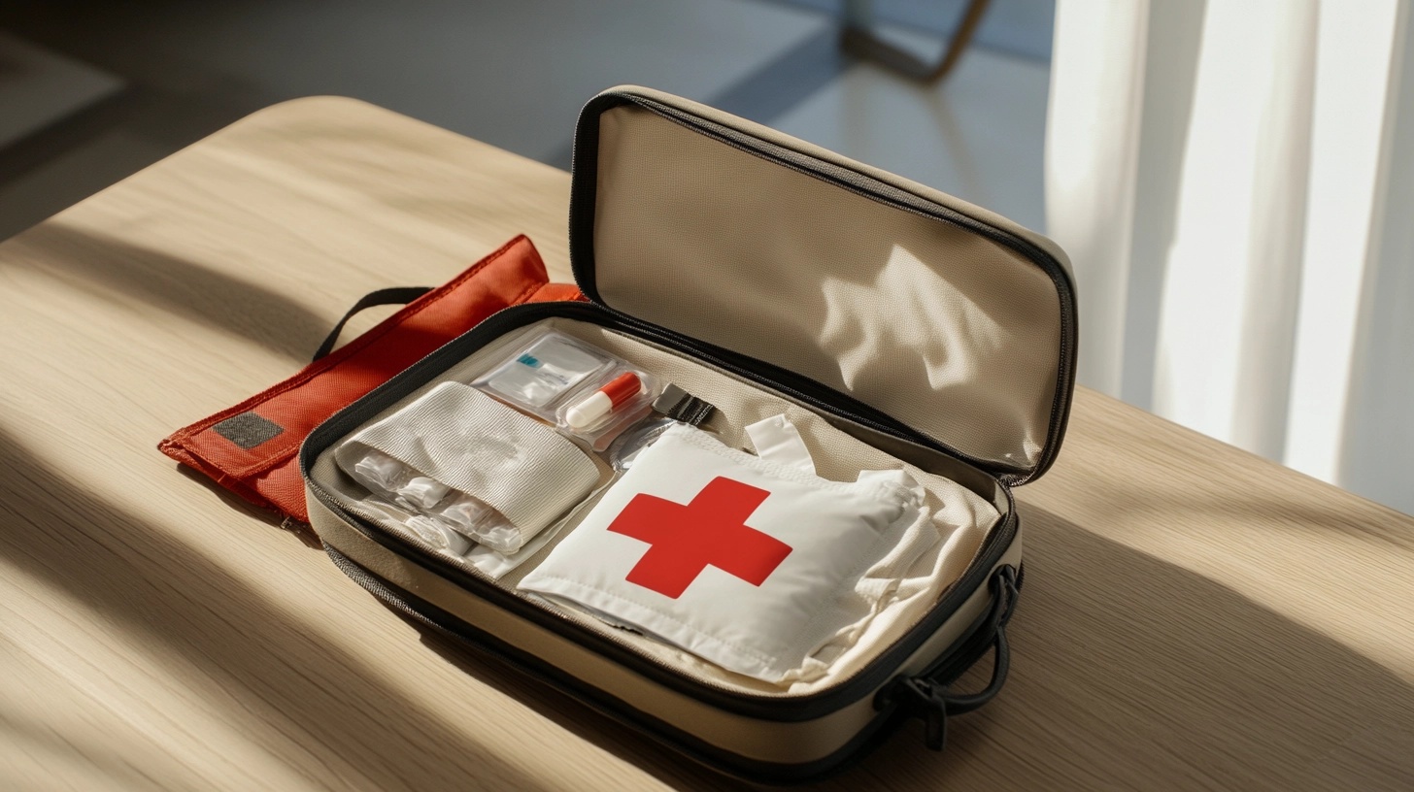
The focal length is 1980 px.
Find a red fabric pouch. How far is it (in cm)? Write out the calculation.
Location: (348, 375)
Edges: (204, 473), (539, 256)
Size in the image = sqrt((539 - 204)**2 + (473 - 256)**2) = 399 px
Physical size ~ 16.2 cm
Distance = focal length * physical size / size in the image = 1980 * 16.2 / 399 = 80.4 cm
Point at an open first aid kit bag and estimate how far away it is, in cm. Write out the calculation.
Location: (724, 450)
Edges: (328, 552), (1075, 348)
Size in the image = sqrt((1075 - 328)**2 + (552 - 348)**2) = 774 px
Physical size ~ 28.0 cm
Distance = focal length * physical size / size in the image = 1980 * 28.0 / 774 = 71.6 cm
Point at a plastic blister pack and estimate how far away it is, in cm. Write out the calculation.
Location: (573, 387)
Edges: (474, 380), (652, 406)
Size in the image = sqrt((652 - 474)**2 + (406 - 380)**2) = 180 px
Physical size ~ 7.0 cm
Distance = focal length * physical size / size in the image = 1980 * 7.0 / 180 = 77.0 cm
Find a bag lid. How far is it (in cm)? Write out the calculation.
Location: (828, 273)
Edges: (574, 154), (1070, 387)
Size in the image = sqrt((1070 - 574)**2 + (387 - 154)**2) = 548 px
Physical size ~ 20.4 cm
Distance = focal length * physical size / size in the image = 1980 * 20.4 / 548 = 73.7 cm
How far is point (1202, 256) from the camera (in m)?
1.07
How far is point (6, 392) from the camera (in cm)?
80.7
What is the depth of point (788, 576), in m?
0.67
